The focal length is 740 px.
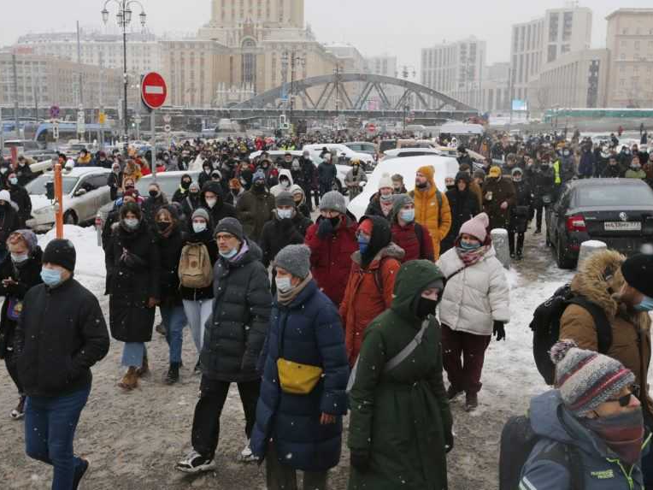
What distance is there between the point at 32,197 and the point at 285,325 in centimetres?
1584

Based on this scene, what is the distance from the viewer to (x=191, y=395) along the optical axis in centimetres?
682

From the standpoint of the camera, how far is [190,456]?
5262 millimetres

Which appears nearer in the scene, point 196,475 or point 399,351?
point 399,351

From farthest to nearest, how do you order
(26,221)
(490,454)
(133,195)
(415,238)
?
1. (26,221)
2. (133,195)
3. (415,238)
4. (490,454)

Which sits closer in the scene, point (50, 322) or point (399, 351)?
point (399, 351)

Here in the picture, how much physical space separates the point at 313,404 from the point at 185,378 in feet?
10.8

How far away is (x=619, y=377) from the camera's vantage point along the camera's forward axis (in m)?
2.53

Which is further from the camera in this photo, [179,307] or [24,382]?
[179,307]

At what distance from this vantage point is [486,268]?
20.2 feet

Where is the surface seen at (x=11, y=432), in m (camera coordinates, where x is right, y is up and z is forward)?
(-2.60, -1.55, 6.16)

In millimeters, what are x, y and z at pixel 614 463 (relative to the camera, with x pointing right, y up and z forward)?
(994, -753, 2541)

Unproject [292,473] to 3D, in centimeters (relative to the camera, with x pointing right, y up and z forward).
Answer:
(-20, -137, 444)

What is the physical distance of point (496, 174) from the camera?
40.3 ft

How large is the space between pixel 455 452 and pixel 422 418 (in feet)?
6.92

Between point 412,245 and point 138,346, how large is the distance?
274 centimetres

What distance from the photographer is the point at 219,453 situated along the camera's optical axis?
18.5 feet

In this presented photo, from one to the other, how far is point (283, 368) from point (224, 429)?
2077 mm

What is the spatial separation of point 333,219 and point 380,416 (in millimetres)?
3043

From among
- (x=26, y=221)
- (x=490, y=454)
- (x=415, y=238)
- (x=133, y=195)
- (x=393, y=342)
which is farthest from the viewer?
(x=26, y=221)

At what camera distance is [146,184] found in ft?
54.8

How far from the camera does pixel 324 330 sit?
13.8 ft

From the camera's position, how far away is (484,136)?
174ft
